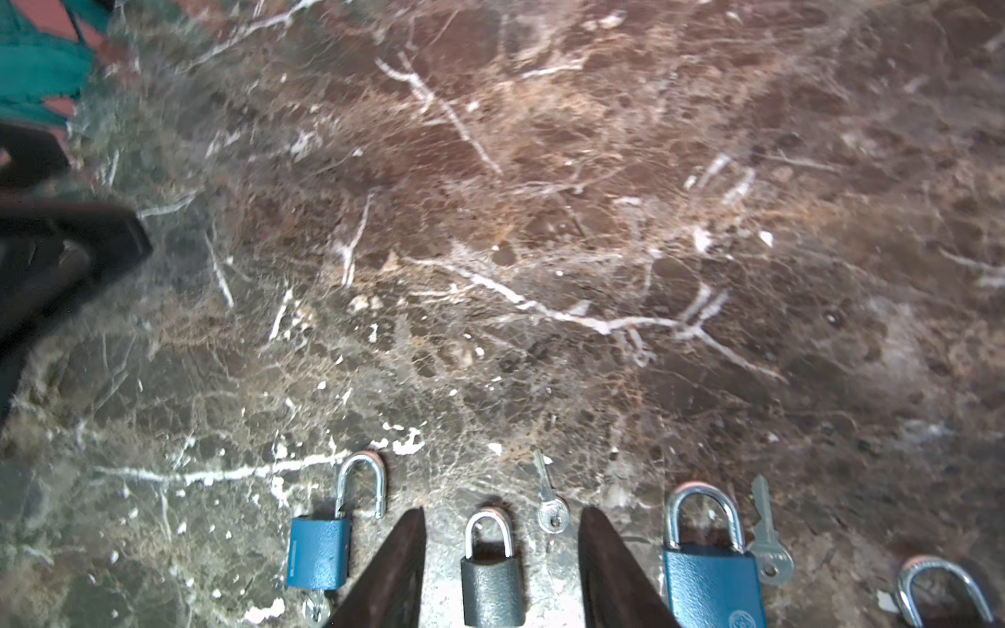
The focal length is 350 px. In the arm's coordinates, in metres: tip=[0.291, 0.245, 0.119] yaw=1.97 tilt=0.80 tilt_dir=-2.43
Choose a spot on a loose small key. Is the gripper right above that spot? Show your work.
Loose small key: at (553, 511)
Spot straight below the gripper: (552, 480)
Gap right in the image ≈ -0.001 m
Gap up in the image ≈ -0.014 m
Image right, in the arm's axes = (cos(yaw), sin(yaw)) = (cos(1.97), sin(1.97)) = (-0.389, 0.921)
Image up, in the arm's axes = (-sin(yaw), cos(yaw)) = (-0.921, -0.389)
Move = gap right · image right + gap up · image up = -0.001 · (-0.389, 0.921) + (-0.014) · (-0.921, -0.389) = (0.013, 0.005) m
Goal = tip + move = (0.291, 0.245) + (0.013, 0.005) = (0.304, 0.250) m
Length of the move = √(0.013² + 0.005²) = 0.014 m
Lined up (within 0.02 m)? 0.014 < 0.02, so yes
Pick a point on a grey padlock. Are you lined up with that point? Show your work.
Grey padlock: at (492, 587)
Spot straight below the gripper: (552, 480)
Gap right in the image ≈ -0.032 m
Gap up in the image ≈ -0.047 m
Image right, in the arm's axes = (cos(yaw), sin(yaw)) = (cos(1.97), sin(1.97)) = (-0.389, 0.921)
Image up, in the arm's axes = (-sin(yaw), cos(yaw)) = (-0.921, -0.389)
Move = gap right · image right + gap up · image up = -0.032 · (-0.389, 0.921) + (-0.047) · (-0.921, -0.389) = (0.056, -0.011) m
Goal = tip + move = (0.291, 0.245) + (0.056, -0.011) = (0.347, 0.234) m
Length of the move = √(0.056² + (-0.011)²) = 0.057 m
Lined up (within 0.02 m)? 0.057 ≥ 0.02, so no
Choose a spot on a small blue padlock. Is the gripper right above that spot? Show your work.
Small blue padlock: at (321, 548)
Spot straight below the gripper: (552, 480)
Gap right in the image ≈ -0.137 m
Gap up in the image ≈ -0.038 m
Image right, in the arm's axes = (cos(yaw), sin(yaw)) = (cos(1.97), sin(1.97)) = (-0.389, 0.921)
Image up, in the arm's axes = (-sin(yaw), cos(yaw)) = (-0.921, -0.389)
Move = gap right · image right + gap up · image up = -0.137 · (-0.389, 0.921) + (-0.038) · (-0.921, -0.389) = (0.088, -0.111) m
Goal = tip + move = (0.291, 0.245) + (0.088, -0.111) = (0.379, 0.134) m
Length of the move = √(0.088² + (-0.111)²) = 0.142 m
Lined up (within 0.02 m)? 0.142 ≥ 0.02, so no
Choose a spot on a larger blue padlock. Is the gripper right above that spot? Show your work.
Larger blue padlock: at (712, 581)
Spot straight below the gripper: (552, 480)
Gap right in the image ≈ 0.069 m
Gap up in the image ≈ -0.035 m
Image right, in the arm's axes = (cos(yaw), sin(yaw)) = (cos(1.97), sin(1.97)) = (-0.389, 0.921)
Image up, in the arm's axes = (-sin(yaw), cos(yaw)) = (-0.921, -0.389)
Move = gap right · image right + gap up · image up = 0.069 · (-0.389, 0.921) + (-0.035) · (-0.921, -0.389) = (0.005, 0.077) m
Goal = tip + move = (0.291, 0.245) + (0.005, 0.077) = (0.296, 0.322) m
Length of the move = √(0.005² + 0.077²) = 0.077 m
Lined up (within 0.02 m)? 0.077 ≥ 0.02, so no
